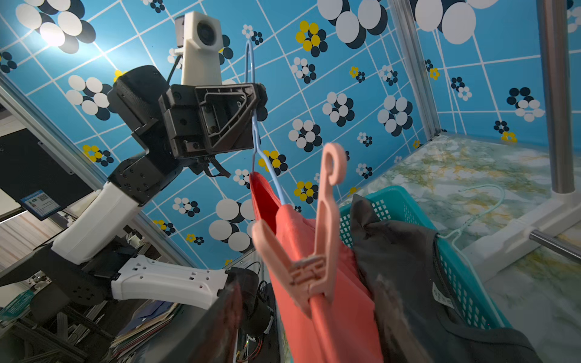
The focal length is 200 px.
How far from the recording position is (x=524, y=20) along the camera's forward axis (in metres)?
0.411

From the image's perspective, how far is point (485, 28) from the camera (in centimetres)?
47.5

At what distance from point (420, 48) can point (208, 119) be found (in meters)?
0.730

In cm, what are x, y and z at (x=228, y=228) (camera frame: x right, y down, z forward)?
(-26.7, 17.6, 74.3)

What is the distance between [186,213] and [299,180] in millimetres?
406

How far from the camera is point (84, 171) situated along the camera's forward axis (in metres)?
0.575

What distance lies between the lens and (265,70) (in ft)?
2.026

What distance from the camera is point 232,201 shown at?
0.717 meters

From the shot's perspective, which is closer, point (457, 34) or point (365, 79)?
point (457, 34)

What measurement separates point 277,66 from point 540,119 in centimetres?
67.5

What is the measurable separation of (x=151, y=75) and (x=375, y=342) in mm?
342

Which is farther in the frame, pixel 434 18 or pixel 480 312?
pixel 434 18

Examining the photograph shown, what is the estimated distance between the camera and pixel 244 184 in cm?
70.6

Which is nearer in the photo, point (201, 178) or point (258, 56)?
point (258, 56)

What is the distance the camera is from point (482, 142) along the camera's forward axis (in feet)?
1.897

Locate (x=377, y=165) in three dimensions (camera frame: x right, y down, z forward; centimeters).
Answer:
(29.6, -4.5, 79.2)

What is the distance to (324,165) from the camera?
0.258 feet
